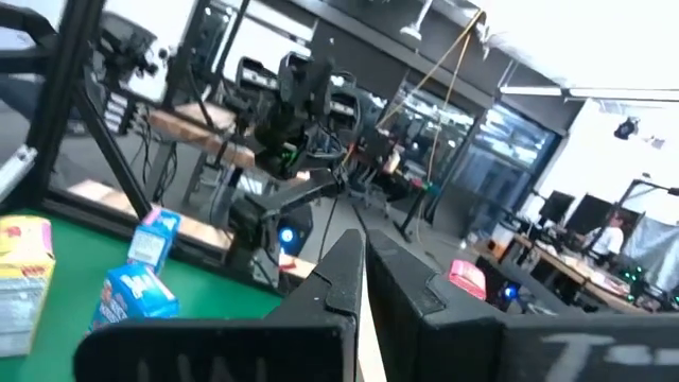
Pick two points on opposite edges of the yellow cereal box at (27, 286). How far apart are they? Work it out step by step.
Real size: about 14.1 cm
Opposite edges: (27, 216), (27, 353)
Size in the image = 353 - 216 = 137 px
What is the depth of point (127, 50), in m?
1.727
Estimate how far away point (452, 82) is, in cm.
453.9
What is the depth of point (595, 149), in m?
4.522
